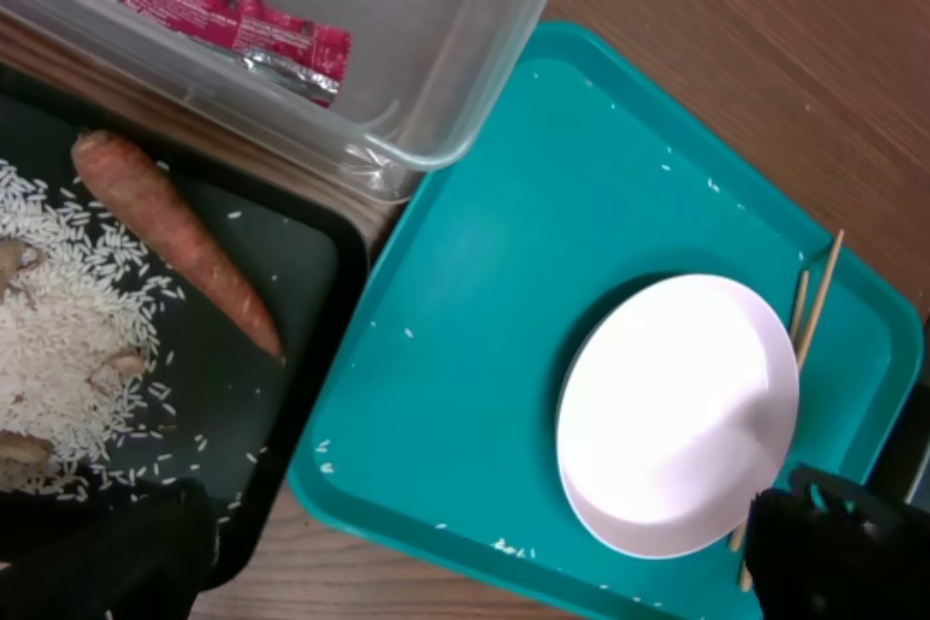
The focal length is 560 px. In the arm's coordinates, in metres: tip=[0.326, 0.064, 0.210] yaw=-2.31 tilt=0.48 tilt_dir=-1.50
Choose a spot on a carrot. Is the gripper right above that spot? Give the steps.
Carrot: pixel (126, 181)
Spot straight below the gripper: (345, 331)
Offset right in the image ≈ -0.092 m
Offset up in the image ≈ 0.069 m
Image right, in the arm's axes = (cos(yaw), sin(yaw)) = (cos(-2.31), sin(-2.31)) = (-0.674, -0.739)
Image up, in the arm's axes = (-sin(yaw), cos(yaw)) = (0.739, -0.674)
Move = offset right · image right + offset up · image up = -0.092 · (-0.674, -0.739) + 0.069 · (0.739, -0.674) = (0.113, 0.021) m
New position = tip + move = (0.326, 0.064) + (0.113, 0.021) = (0.439, 0.085) m
Distance to move = √(0.113² + 0.021²) = 0.115 m
Lined up (within 0.02 m)? 0.115 ≥ 0.02, so no
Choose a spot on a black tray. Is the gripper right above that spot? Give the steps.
Black tray: pixel (291, 240)
Spot straight below the gripper: (345, 331)
Offset right in the image ≈ -0.025 m
Offset up in the image ≈ 0.046 m
Image right, in the arm's axes = (cos(yaw), sin(yaw)) = (cos(-2.31), sin(-2.31)) = (-0.674, -0.739)
Image up, in the arm's axes = (-sin(yaw), cos(yaw)) = (0.739, -0.674)
Move = offset right · image right + offset up · image up = -0.025 · (-0.674, -0.739) + 0.046 · (0.739, -0.674) = (0.051, -0.013) m
New position = tip + move = (0.326, 0.064) + (0.051, -0.013) = (0.377, 0.051) m
Distance to move = √(0.051² + (-0.013)²) = 0.053 m
Lined up (within 0.02 m)? 0.053 ≥ 0.02, so no
